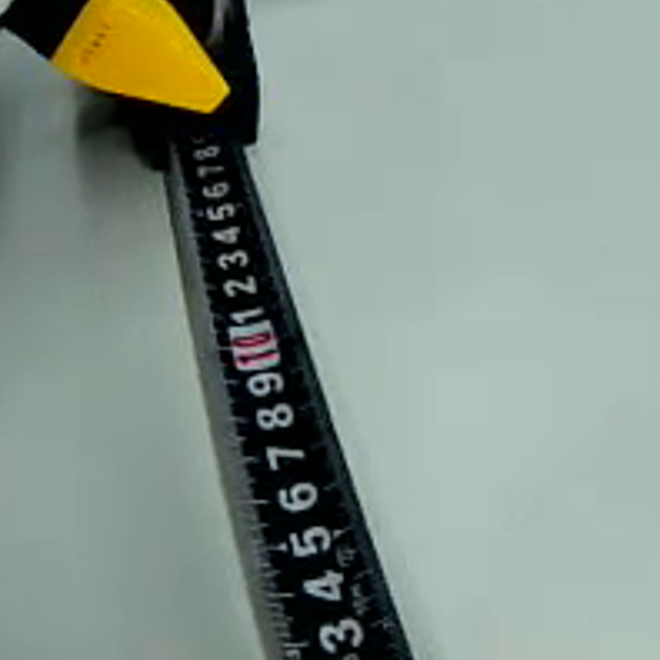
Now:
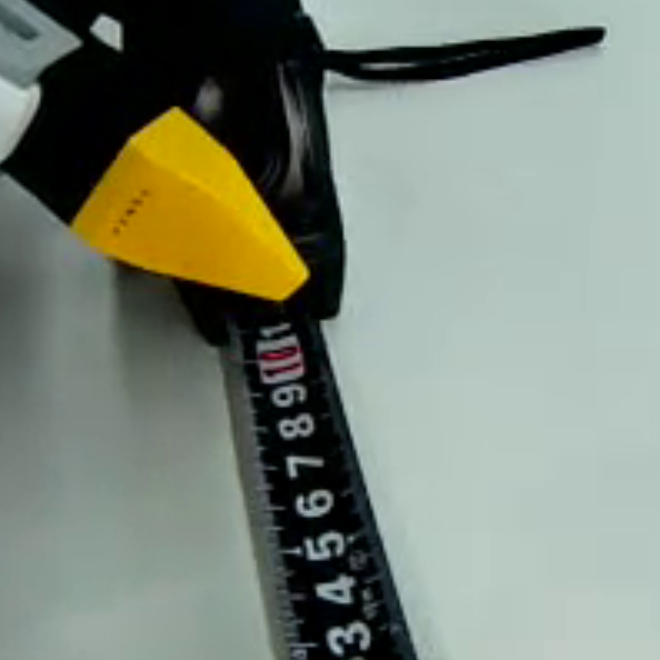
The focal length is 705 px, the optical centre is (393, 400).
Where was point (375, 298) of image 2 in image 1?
[290, 129]
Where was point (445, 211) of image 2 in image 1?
[352, 70]
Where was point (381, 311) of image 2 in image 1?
[295, 138]
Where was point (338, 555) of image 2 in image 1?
[248, 281]
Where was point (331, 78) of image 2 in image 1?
out of view
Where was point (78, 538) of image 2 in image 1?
[45, 310]
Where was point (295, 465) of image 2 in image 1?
[218, 228]
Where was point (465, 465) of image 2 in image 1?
[357, 234]
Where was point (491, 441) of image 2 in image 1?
[379, 219]
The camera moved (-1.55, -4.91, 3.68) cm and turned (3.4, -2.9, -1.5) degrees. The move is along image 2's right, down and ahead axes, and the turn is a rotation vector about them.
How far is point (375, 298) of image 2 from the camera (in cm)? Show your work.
Match in image 1: (290, 129)
Lens distortion: too large to triangulate
Depth by eye ≈ 18.7 cm
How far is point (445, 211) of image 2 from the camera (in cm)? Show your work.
Match in image 1: (352, 70)
Lens distortion: too large to triangulate
Depth by eye ≈ 20.6 cm
